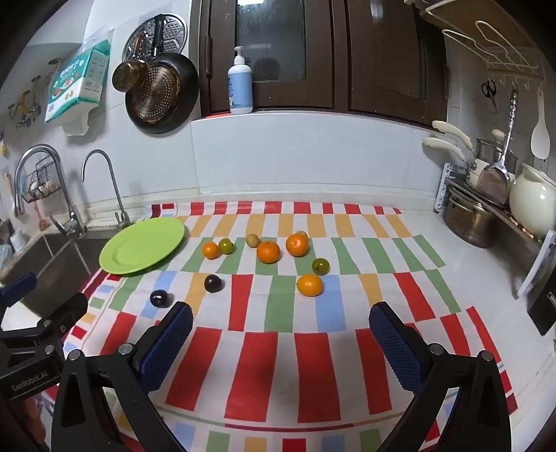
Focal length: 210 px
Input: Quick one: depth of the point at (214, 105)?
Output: Approximately 484 millimeters
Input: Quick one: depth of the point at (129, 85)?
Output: Approximately 310 millimeters
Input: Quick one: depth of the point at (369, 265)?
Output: Approximately 361 millimeters
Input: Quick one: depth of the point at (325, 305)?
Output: Approximately 291 millimeters
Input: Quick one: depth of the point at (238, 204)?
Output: Approximately 551 millimeters
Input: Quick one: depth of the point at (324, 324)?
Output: Approximately 263 millimeters
